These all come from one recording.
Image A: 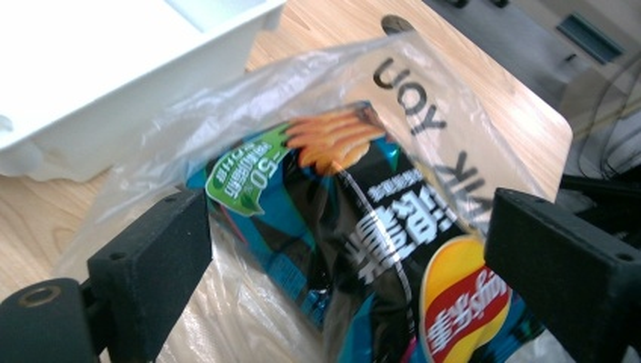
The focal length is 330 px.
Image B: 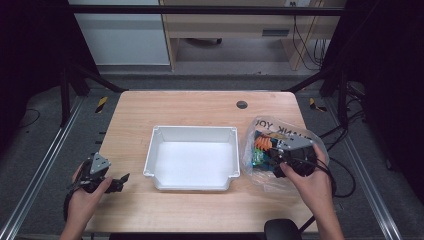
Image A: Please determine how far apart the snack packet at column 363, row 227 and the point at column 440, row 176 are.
Around 5.6 inches.
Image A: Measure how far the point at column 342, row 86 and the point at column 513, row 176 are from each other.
I'd say 5.5 inches.
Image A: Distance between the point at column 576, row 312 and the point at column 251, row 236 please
Roughly 6.1 inches.
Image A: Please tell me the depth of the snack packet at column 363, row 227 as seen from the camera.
Around 5.5 inches.
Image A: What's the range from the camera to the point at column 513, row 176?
Around 8.8 inches.
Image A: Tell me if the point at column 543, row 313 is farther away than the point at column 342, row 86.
no
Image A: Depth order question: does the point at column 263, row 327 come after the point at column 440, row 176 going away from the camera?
no
